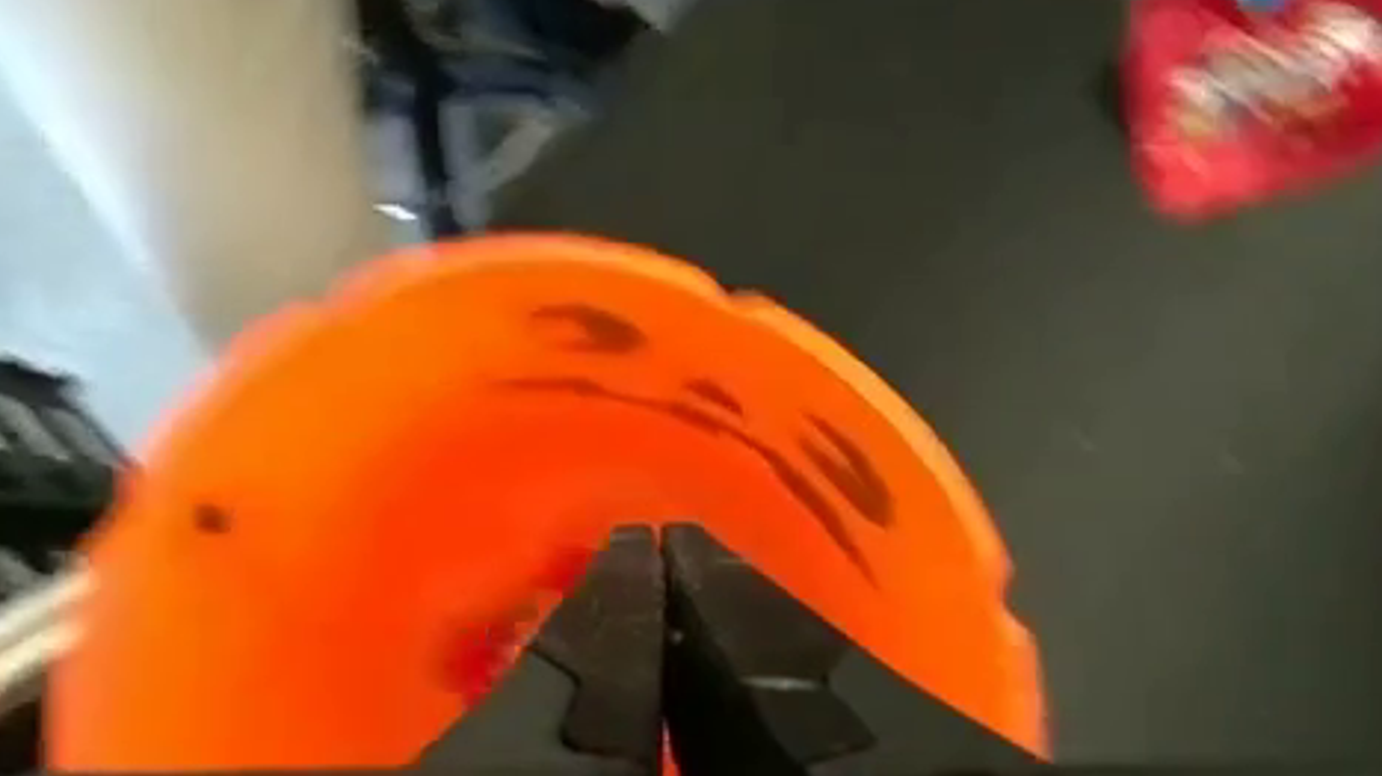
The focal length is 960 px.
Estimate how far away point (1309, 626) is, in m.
0.266
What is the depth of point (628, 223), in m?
0.319
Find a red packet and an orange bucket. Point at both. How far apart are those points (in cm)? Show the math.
Red packet: at (1282, 93), depth ≈ 28.1 cm
Orange bucket: at (534, 392), depth ≈ 26.2 cm
Difference in the image plane ≈ 23.8 cm
Depth difference = 28.1 - 26.2 = 1.9 cm
Straight-line distance = √(difference in the image plane² + depth difference²) = √(23.8² + 1.9²) = 23.9 cm
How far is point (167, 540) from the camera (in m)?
0.196
